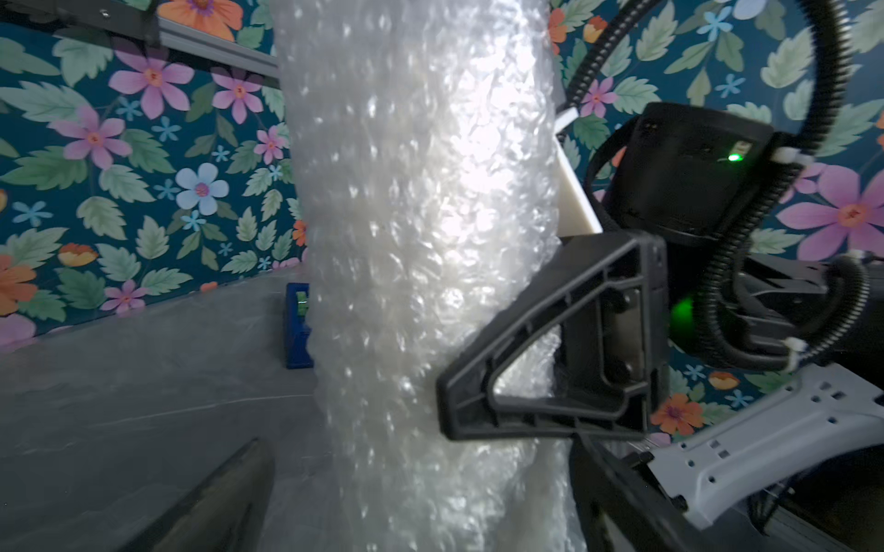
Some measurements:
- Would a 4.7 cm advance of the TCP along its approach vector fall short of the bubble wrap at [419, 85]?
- no
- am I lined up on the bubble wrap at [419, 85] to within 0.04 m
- no
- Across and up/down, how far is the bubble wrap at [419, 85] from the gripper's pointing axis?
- left 0.2 cm and up 9.3 cm
